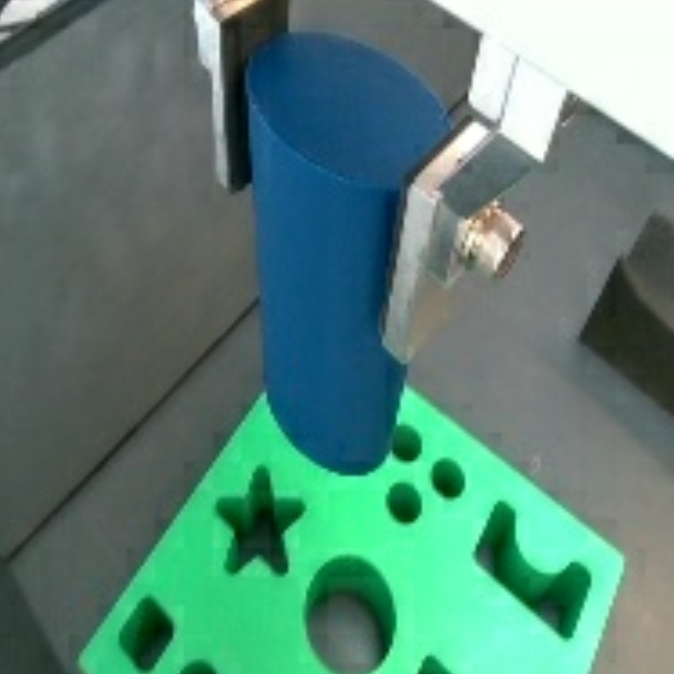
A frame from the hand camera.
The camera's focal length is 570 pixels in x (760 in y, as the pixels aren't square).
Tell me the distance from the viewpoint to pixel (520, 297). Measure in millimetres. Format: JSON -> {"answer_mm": 501}
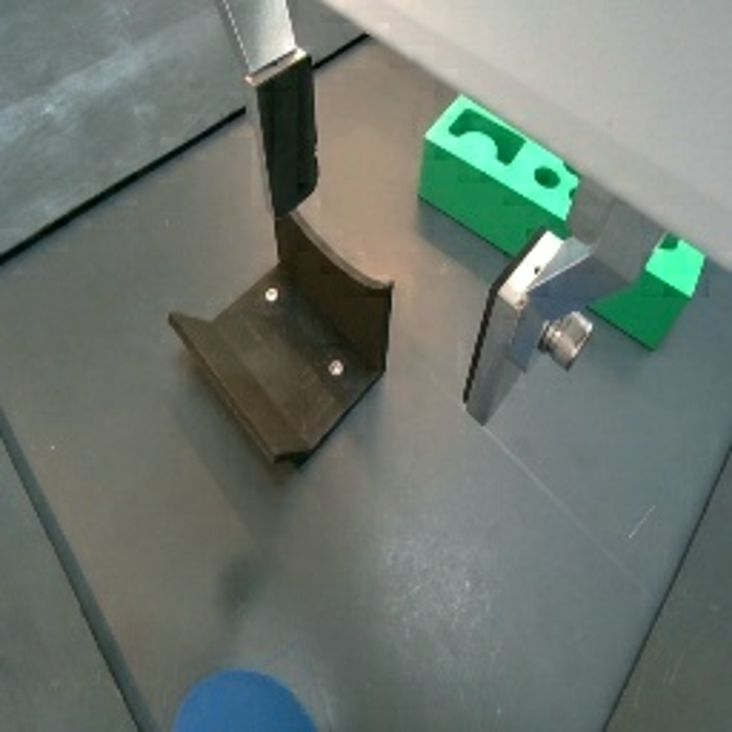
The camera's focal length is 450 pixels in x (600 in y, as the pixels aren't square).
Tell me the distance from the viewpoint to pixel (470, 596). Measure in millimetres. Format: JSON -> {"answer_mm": 274}
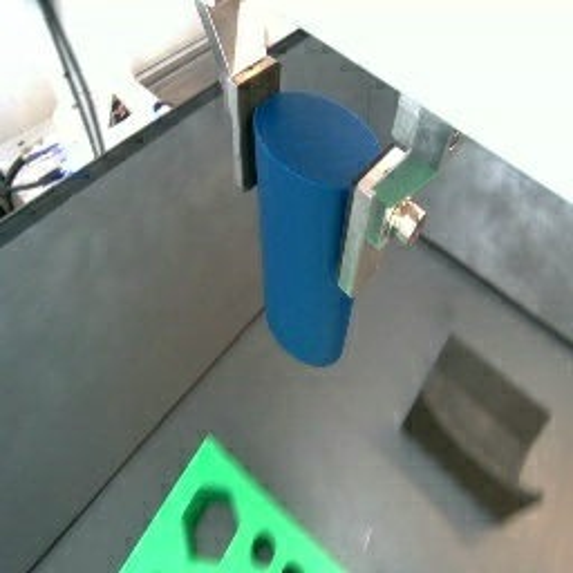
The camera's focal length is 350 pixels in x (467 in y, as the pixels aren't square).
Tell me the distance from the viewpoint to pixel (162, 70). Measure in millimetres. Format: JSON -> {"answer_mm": 811}
